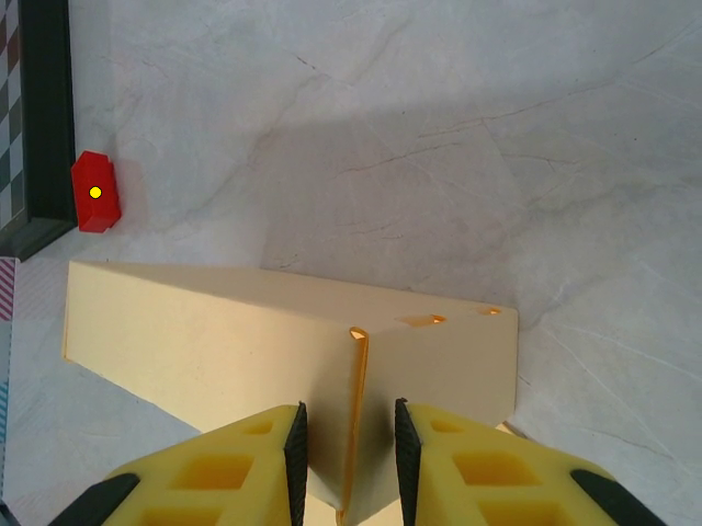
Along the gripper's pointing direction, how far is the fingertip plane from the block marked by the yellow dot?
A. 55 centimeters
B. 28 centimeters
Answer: B
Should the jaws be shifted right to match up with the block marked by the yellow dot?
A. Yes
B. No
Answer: B
